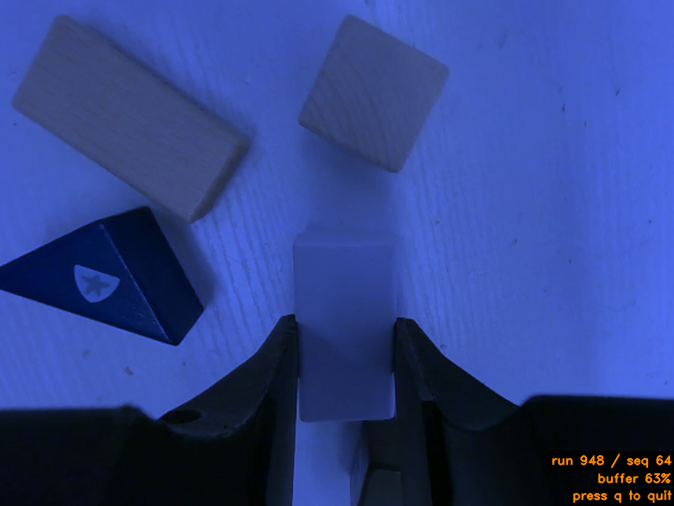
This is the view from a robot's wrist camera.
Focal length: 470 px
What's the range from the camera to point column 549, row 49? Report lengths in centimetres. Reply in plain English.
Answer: 14.3 centimetres.
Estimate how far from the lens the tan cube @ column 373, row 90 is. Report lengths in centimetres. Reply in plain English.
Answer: That's 11.9 centimetres.
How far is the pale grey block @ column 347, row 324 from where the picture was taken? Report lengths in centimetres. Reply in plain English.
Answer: Its depth is about 13.7 centimetres.
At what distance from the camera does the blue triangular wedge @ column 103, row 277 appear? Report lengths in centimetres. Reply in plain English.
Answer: It's about 13.0 centimetres away.
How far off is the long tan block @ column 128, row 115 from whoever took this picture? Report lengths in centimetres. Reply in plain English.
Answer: I'd estimate 13.5 centimetres.
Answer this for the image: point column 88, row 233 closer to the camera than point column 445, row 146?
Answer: yep
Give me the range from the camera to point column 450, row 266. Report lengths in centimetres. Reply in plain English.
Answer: Looks like 15.8 centimetres.
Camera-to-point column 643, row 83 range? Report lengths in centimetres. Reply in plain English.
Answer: Point column 643, row 83 sits about 14.4 centimetres away.
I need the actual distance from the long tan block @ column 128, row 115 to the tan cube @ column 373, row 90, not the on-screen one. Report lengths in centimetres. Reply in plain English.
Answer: 7.0 centimetres
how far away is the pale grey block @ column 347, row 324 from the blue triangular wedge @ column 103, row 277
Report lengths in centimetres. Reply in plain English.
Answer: I'd say 6.9 centimetres.
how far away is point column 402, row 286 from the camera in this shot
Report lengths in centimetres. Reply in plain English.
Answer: I'd say 16.0 centimetres.
